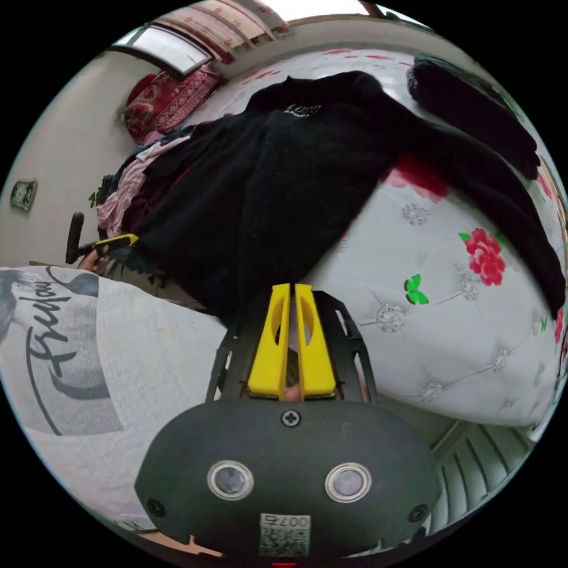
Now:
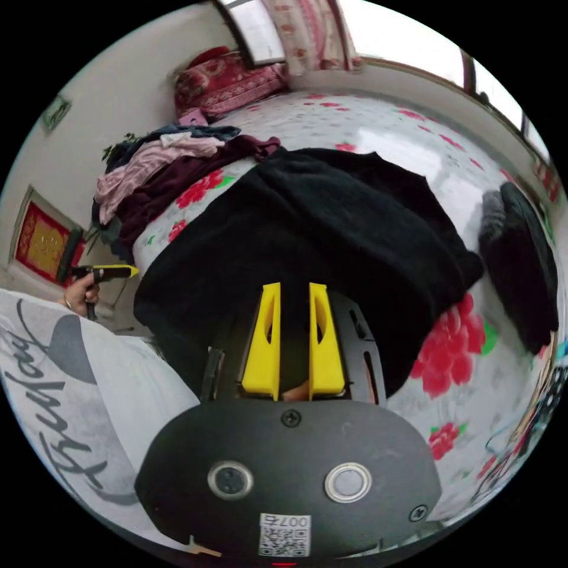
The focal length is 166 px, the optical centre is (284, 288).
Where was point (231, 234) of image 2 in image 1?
[215, 171]
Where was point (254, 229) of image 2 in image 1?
[229, 159]
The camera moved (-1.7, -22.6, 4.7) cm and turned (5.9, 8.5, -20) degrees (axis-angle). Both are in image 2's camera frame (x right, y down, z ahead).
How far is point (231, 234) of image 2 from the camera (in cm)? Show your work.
Same point in image 1: (215, 171)
Lens distortion: too large to triangulate
Depth ≈ 33.6 cm
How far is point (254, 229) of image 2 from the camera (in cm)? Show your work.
Same point in image 1: (229, 159)
Lens distortion: too large to triangulate
Depth ≈ 32.7 cm
